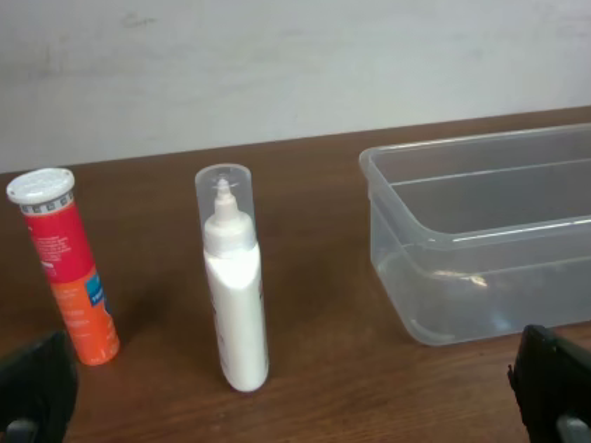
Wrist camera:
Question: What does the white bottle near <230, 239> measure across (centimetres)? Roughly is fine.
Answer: 3 centimetres

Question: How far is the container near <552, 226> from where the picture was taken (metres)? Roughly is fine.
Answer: 0.27 metres

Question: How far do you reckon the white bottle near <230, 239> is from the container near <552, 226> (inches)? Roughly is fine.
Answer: 7 inches

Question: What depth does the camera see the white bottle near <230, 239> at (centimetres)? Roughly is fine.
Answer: 24 centimetres

